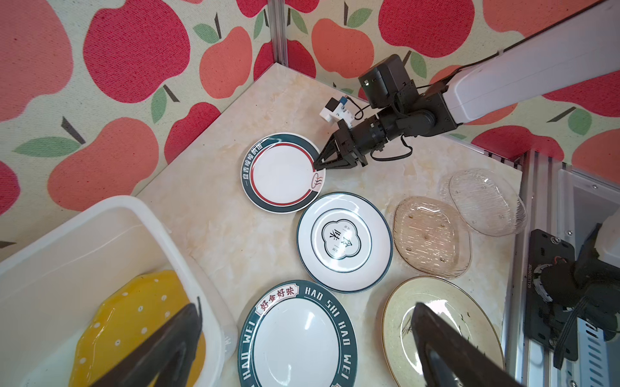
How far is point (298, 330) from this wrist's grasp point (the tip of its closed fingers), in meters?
0.31

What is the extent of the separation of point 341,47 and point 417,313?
0.65 m

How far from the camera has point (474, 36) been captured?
1.423ft

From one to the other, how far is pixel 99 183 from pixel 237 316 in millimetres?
342

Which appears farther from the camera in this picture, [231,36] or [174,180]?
[231,36]

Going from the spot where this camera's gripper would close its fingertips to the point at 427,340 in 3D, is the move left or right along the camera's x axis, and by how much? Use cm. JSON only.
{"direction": "right", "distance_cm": 4.8}

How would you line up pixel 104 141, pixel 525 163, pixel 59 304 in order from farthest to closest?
pixel 525 163 > pixel 104 141 > pixel 59 304

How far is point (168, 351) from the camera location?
7.4 cm

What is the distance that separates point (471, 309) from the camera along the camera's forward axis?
0.35 meters

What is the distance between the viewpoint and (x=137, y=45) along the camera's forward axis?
369mm

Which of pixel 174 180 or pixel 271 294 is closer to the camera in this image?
pixel 271 294

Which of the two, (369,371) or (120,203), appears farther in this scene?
(369,371)

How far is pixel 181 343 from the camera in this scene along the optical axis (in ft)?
0.27

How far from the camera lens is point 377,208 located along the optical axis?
456 millimetres

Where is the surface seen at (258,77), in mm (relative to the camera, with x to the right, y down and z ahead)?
(-145, -324, 669)

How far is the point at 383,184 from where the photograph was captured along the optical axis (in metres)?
0.48

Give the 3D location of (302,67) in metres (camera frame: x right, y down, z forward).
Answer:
(-0.010, -0.370, 0.705)

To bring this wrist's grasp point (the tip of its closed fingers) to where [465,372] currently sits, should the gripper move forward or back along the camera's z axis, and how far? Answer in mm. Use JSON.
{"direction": "back", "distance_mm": 31}

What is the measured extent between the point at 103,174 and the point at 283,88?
45.0 cm

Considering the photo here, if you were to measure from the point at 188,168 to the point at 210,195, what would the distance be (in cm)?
8.8

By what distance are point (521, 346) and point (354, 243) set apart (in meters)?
0.30

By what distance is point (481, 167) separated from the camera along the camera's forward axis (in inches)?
19.16

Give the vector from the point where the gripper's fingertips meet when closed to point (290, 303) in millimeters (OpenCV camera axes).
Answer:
(-24, 131, 276)

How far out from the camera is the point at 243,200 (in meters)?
0.46

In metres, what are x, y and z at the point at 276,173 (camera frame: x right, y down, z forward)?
(-0.065, -0.034, 0.488)

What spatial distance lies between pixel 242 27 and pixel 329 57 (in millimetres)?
244

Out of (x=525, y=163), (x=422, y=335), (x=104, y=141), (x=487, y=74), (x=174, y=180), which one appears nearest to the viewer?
(x=422, y=335)
